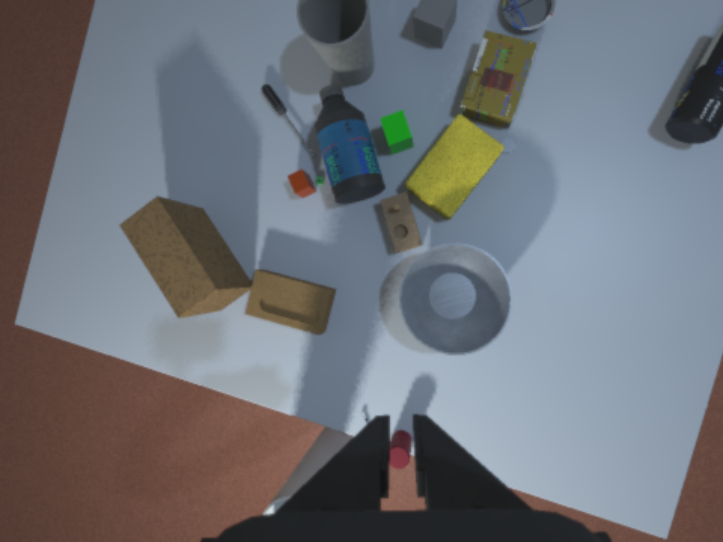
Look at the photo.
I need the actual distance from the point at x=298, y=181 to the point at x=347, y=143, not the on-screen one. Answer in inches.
3.4
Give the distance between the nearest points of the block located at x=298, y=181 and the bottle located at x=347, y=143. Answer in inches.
1.1
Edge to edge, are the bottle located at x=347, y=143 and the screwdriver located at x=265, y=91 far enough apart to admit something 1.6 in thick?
No
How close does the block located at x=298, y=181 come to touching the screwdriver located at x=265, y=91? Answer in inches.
0.9
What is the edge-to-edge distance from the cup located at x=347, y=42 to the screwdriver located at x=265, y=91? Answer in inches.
3.2
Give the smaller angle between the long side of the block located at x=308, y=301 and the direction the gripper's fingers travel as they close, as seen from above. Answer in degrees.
16
